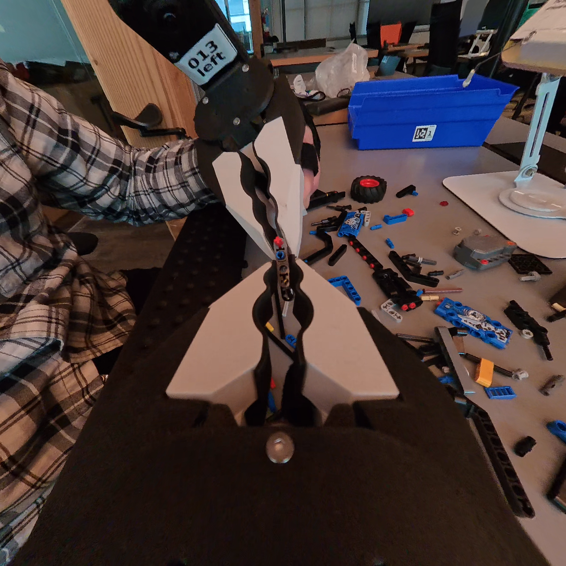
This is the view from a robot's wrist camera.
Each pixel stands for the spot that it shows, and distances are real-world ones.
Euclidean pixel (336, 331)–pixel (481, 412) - 16.6 centimeters
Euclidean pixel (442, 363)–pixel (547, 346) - 9.6 centimeters
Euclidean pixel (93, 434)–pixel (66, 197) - 38.9 centimeters
